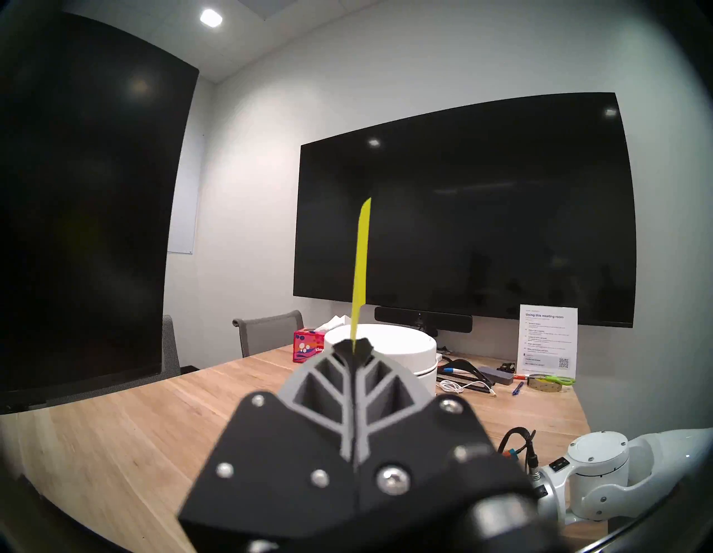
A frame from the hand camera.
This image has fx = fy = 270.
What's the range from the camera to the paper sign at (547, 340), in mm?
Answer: Around 945 mm.
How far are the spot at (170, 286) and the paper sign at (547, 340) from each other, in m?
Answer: 2.854 m or so.
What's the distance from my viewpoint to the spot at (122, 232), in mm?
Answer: About 230 mm.
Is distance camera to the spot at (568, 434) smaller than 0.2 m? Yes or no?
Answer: No
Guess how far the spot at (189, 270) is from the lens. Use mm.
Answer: 2545 mm, roughly.
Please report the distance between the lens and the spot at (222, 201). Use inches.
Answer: 91.7 in from the camera.
